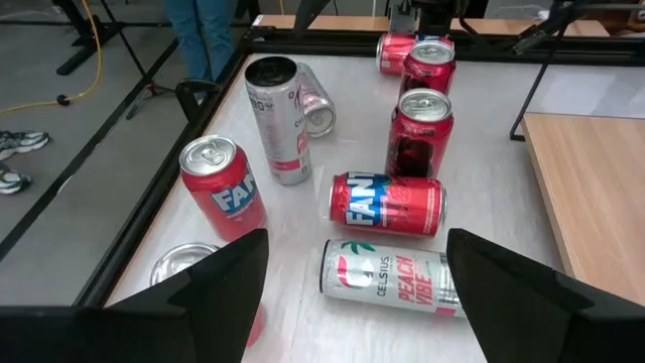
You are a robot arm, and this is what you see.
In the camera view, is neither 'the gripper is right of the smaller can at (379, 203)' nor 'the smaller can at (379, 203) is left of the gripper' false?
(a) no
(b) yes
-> (a)
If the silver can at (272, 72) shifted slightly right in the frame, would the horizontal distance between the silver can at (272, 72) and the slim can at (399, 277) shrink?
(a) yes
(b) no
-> (a)
